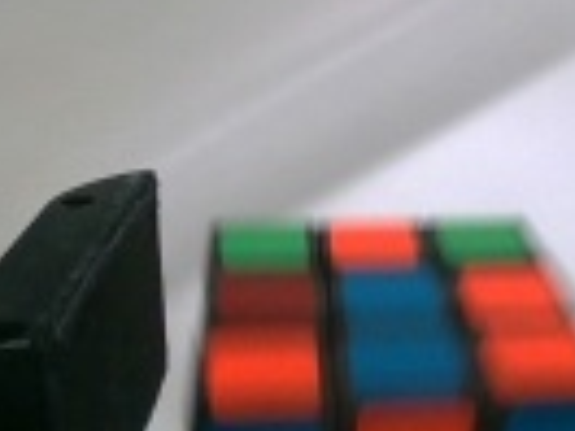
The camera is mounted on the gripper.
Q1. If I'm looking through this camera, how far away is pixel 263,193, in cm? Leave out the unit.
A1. 26

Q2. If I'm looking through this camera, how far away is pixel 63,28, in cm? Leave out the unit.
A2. 21

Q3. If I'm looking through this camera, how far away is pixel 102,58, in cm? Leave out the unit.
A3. 23

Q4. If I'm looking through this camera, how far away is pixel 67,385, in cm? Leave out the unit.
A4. 7

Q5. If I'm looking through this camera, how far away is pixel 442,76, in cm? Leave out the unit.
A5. 27

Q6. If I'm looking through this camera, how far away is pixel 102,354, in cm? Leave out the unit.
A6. 8

